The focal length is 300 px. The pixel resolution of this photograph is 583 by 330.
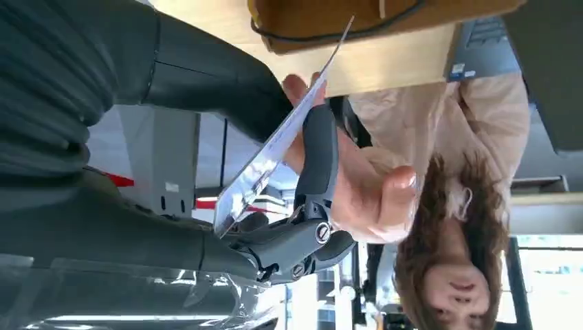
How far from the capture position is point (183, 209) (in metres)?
1.12

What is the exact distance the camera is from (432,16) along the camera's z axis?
224mm

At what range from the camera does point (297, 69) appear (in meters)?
0.54

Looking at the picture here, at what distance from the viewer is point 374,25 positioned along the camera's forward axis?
0.23 m

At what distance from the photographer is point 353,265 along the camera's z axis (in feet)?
5.89

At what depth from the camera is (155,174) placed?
3.356 feet

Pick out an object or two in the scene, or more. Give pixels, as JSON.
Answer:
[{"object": "card", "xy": [271, 155]}]

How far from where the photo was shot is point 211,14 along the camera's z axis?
1.333ft

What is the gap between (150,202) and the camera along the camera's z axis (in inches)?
38.75
